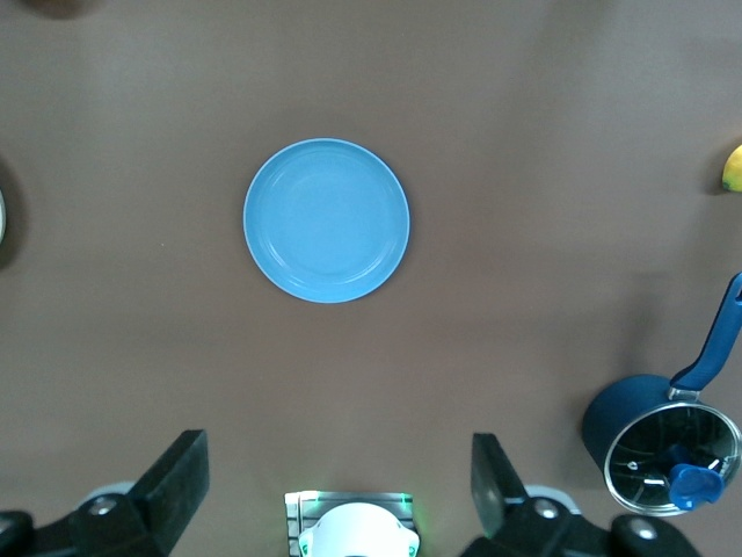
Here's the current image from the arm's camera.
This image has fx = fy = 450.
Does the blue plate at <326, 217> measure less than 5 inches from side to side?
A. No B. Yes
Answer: A.
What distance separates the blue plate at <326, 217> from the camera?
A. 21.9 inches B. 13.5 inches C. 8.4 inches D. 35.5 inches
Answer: A.
